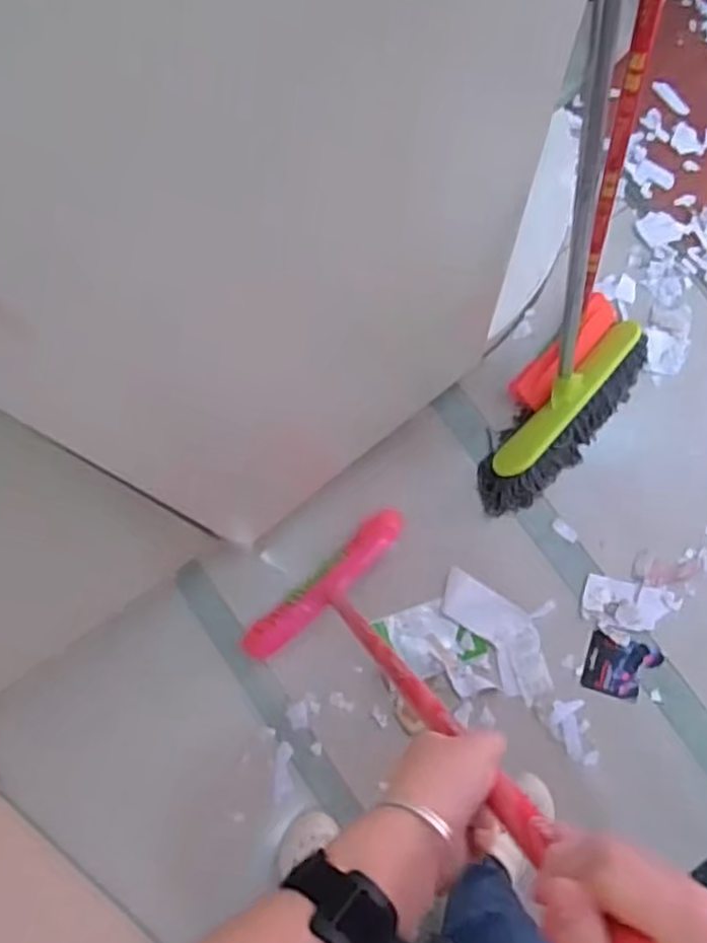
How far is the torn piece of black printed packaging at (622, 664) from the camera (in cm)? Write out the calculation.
Edge pixels: (589, 641), (662, 663)
True size ≈ 13.2 cm
Size in pixels = √((662 - 589)² + (663 - 641)²) = 76 px
Focal length ≈ 760 px
Depth = focal length · true size / size in pixels = 760 · 13.2 / 76 = 132.0 cm
